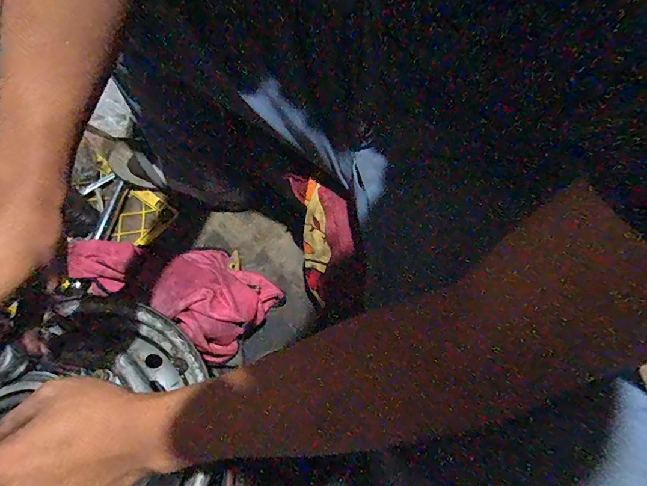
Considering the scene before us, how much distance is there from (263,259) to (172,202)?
223mm

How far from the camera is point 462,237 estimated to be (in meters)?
0.37

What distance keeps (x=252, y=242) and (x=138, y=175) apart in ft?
0.87

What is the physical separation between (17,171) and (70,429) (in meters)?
0.20

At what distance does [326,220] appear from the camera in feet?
1.76

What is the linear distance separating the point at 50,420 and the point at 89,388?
0.03m

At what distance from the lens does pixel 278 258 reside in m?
0.72

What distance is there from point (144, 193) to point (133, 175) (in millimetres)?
39

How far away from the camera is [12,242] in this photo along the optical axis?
0.29 m

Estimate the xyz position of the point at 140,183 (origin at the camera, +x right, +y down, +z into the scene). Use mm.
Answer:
(-364, -118, 754)

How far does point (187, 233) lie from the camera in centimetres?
72.7

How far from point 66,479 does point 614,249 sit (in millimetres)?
402

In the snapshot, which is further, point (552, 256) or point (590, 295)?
point (552, 256)

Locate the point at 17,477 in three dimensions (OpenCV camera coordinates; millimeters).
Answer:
(-198, 152, 245)

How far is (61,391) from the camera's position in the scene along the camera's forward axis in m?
0.28

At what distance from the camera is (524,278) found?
308mm

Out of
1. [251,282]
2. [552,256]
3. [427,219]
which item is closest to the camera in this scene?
[552,256]

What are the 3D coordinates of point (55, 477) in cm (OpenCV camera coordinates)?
(-17.6, 15.4, 24.9)

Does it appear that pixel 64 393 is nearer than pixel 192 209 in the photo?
Yes

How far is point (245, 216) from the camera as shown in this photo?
0.75 metres

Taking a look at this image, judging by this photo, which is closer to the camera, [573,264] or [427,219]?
[573,264]

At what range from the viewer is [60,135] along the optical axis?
30.4 cm

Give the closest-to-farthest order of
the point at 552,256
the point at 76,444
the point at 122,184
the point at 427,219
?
the point at 76,444 → the point at 552,256 → the point at 427,219 → the point at 122,184
